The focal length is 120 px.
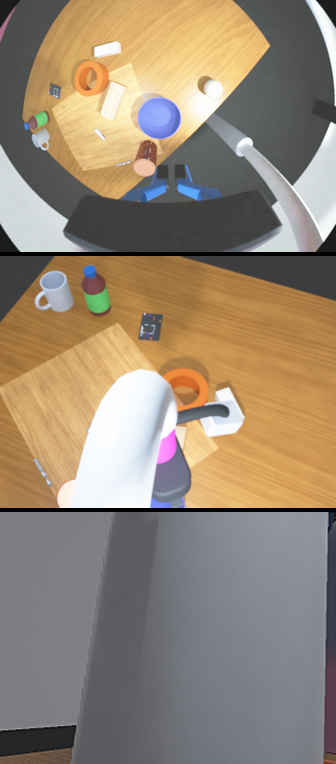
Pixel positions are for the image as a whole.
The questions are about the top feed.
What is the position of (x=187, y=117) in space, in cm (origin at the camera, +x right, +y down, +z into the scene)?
(6.8, -2.7, 40.3)

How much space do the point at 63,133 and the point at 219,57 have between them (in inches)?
27.75

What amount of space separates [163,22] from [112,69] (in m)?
0.229

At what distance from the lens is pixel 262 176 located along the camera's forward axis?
27.0 cm

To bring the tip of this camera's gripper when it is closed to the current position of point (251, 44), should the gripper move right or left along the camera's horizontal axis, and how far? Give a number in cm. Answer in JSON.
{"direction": "right", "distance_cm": 32.1}

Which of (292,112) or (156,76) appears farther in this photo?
(292,112)

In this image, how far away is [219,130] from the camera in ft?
1.965

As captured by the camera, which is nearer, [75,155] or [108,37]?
[108,37]

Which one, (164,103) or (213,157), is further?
(213,157)

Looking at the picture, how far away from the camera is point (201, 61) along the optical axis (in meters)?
0.339

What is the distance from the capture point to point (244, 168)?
131.7 cm

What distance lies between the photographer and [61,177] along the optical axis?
1.307 metres

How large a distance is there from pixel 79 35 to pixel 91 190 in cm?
190.4

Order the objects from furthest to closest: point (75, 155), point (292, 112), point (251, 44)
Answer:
point (292, 112)
point (75, 155)
point (251, 44)

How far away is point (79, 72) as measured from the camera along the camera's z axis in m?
0.285

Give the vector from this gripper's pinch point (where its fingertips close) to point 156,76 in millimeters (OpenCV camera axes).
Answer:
(-38, -193, 247)

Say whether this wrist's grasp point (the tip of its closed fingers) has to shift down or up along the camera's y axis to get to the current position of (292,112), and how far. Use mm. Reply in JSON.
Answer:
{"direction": "up", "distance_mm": 242}

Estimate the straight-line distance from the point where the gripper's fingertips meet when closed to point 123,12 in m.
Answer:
0.479

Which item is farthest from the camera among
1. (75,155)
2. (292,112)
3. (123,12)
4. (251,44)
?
(292,112)

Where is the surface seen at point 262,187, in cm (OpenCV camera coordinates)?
(176.3, 114.4, 156.3)

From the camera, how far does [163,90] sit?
368 mm

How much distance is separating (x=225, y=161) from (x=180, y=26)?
1.342 m

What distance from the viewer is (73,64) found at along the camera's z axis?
1.023 feet

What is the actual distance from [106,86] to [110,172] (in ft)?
1.208

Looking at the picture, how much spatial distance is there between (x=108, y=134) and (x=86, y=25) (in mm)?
441

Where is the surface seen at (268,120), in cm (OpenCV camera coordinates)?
(121.4, -7.3, 109.2)

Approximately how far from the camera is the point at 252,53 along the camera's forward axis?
1.054 ft
